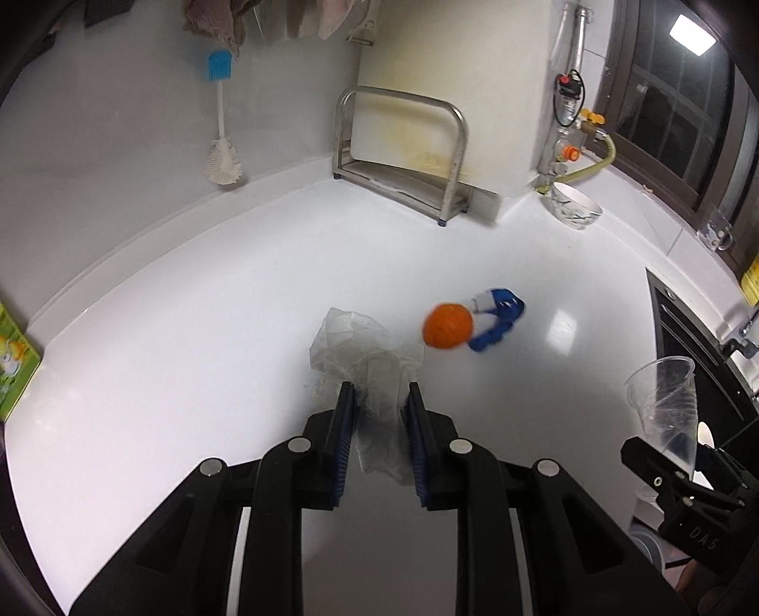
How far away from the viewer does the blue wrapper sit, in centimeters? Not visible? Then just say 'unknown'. 26.0 centimeters from the camera.
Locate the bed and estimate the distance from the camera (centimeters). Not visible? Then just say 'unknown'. unknown
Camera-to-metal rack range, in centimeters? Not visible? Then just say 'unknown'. It's 32.3 centimeters away.
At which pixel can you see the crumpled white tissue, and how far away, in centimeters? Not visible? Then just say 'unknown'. (x=363, y=353), 13.7 centimeters
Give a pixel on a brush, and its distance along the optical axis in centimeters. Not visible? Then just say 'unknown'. (x=222, y=142), 27.0 centimeters
